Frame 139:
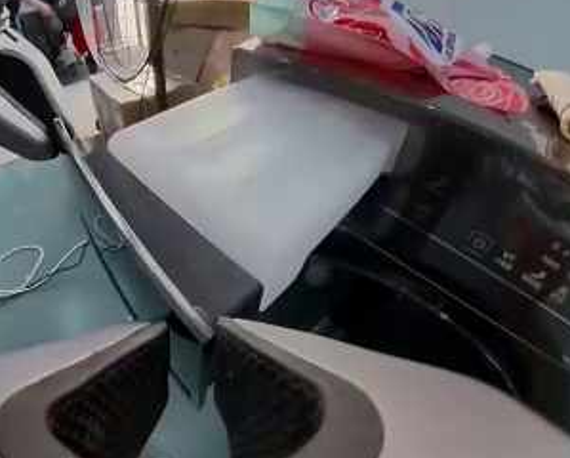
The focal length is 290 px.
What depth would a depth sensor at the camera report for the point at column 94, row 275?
36.1 inches
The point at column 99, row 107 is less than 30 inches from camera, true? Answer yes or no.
No
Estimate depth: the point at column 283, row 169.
7.0 inches
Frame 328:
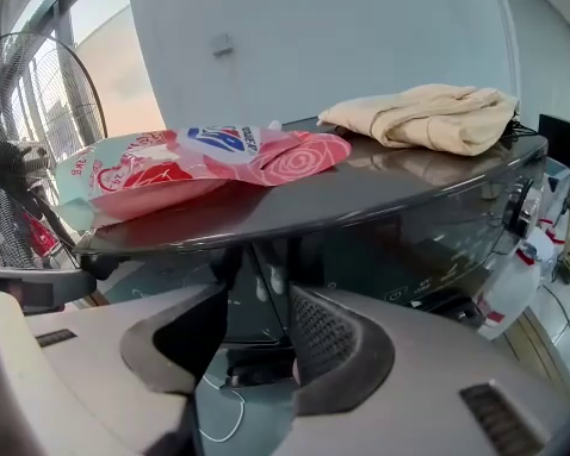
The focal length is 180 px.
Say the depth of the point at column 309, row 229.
4.2 inches
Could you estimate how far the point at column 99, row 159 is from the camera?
4.3 inches
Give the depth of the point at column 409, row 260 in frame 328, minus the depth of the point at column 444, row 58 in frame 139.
-4.9 inches
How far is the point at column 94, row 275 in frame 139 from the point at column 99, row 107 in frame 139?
34.1 inches
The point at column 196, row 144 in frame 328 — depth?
5.3 inches
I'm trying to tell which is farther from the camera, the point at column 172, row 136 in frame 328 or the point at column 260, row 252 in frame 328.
The point at column 172, row 136 in frame 328
